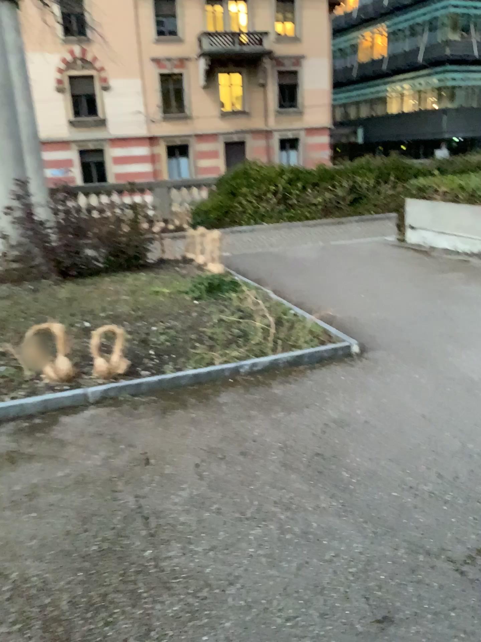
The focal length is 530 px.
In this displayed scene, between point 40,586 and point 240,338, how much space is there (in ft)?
7.92

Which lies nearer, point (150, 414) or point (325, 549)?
point (325, 549)

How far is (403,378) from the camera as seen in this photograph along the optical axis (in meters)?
3.32

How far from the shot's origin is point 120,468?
2574 mm

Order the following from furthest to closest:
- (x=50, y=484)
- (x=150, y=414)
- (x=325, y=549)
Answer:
(x=150, y=414) → (x=50, y=484) → (x=325, y=549)

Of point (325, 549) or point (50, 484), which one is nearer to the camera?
point (325, 549)

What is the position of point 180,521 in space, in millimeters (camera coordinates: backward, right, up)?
(-2170, -241, -847)

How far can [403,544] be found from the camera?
1.97 meters

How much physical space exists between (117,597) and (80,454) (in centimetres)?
102

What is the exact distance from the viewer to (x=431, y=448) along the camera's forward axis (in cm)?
256

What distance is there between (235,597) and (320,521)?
48cm

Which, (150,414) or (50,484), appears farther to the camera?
(150,414)

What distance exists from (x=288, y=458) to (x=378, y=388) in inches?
36.3

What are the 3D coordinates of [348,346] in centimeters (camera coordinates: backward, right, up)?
(-365, 75, -22)

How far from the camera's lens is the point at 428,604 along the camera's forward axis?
170cm

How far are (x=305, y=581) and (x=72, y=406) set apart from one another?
1903 mm

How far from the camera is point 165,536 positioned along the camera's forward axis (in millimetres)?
2092

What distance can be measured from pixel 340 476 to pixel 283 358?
1.18 metres

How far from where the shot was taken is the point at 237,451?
2.66 meters

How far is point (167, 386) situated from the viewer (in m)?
3.42

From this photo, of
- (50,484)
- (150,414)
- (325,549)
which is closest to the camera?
(325,549)

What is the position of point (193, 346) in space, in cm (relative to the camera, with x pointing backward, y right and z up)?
(-396, -35, -24)

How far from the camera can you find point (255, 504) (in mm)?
2250
